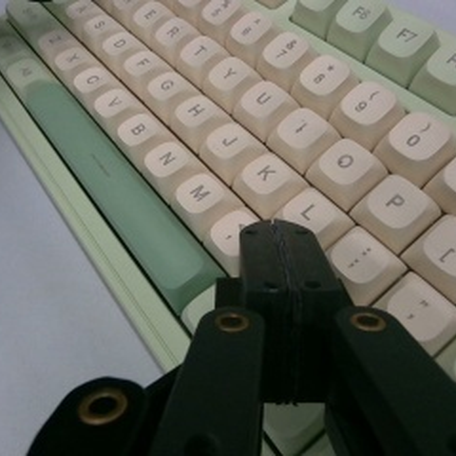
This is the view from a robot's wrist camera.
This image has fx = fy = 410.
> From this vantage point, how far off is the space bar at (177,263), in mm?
119mm
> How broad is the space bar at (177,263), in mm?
18mm
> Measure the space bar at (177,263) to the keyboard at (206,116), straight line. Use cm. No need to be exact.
5cm
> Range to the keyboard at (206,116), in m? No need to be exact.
0.14m
